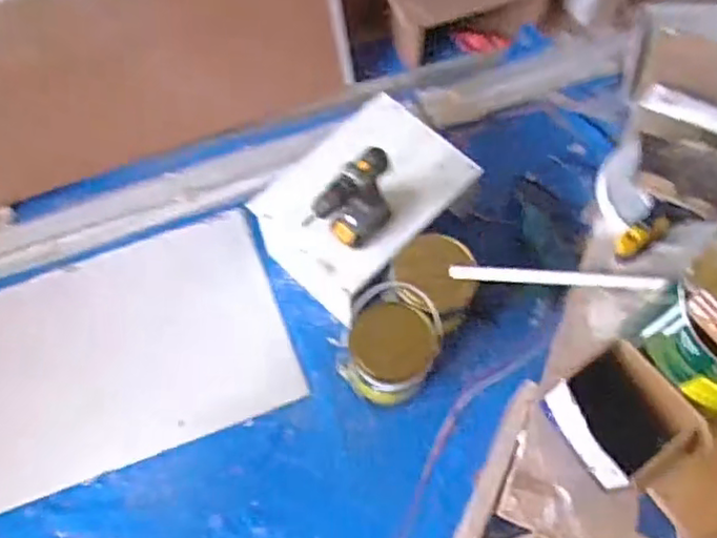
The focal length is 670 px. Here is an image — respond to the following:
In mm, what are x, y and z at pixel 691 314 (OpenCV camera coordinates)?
(319, 44, 644)

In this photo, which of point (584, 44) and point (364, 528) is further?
point (584, 44)

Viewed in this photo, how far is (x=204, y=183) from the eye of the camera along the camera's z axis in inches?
59.44

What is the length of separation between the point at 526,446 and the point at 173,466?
80.6cm

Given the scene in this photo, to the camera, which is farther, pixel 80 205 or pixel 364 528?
pixel 80 205

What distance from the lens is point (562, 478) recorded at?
0.78 metres

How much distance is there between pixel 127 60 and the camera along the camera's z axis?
57.45 inches

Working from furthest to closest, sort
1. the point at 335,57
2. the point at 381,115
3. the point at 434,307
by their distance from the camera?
the point at 335,57, the point at 381,115, the point at 434,307

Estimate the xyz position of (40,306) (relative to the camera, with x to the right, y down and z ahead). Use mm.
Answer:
(-694, 81, 1465)

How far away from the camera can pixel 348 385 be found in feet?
4.61

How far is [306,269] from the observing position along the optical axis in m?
1.33

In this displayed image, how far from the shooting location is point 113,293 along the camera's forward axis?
1.49 meters

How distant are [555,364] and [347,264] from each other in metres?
0.54

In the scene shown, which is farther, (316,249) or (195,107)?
(195,107)

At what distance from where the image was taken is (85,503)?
1.29 metres

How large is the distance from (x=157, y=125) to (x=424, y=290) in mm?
744

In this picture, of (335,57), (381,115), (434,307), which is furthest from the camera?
(335,57)

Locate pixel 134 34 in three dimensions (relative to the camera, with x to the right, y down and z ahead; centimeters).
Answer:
(-48.2, -50.4, 144.1)

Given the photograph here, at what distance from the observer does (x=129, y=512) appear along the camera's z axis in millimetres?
1303

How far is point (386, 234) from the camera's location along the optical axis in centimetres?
130.9

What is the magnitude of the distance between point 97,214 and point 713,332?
128.3 cm

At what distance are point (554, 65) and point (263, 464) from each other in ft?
3.96

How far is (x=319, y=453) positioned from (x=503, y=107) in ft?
3.22
